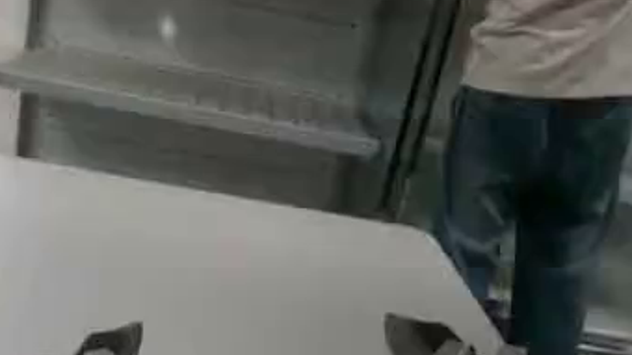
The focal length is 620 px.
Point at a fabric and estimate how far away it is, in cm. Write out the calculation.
Location: (538, 149)
Edges: (438, 222), (597, 251)
Size in the image = √((597 - 438)² + (251 - 222)²) = 162 px
True size ≈ 32.5 cm
Depth = focal length × true size / size in the image = 620 × 32.5 / 162 = 124.4 cm
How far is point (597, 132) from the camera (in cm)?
115.1
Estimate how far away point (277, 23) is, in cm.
164.8
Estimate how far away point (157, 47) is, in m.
1.68
